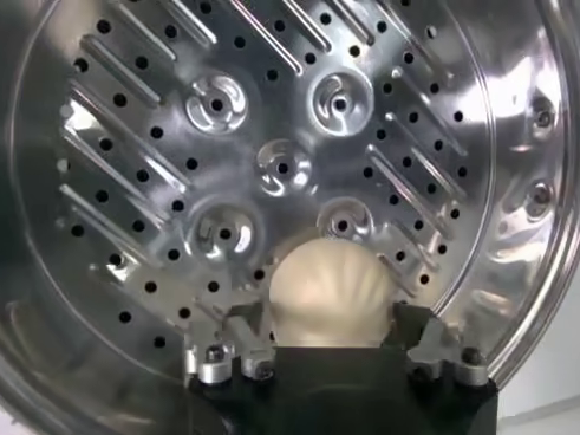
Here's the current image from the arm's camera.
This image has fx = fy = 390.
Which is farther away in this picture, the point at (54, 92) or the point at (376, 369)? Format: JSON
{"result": "point at (54, 92)"}
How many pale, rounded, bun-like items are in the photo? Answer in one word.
One
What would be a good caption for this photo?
A gripper reaches toward a pale, pleated bun-like item in a shiny steamer.
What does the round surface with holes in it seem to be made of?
Shiny metal, likely stainless steel
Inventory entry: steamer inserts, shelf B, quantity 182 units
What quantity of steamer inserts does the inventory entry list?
The entry lists 182 units of steamer inserts.
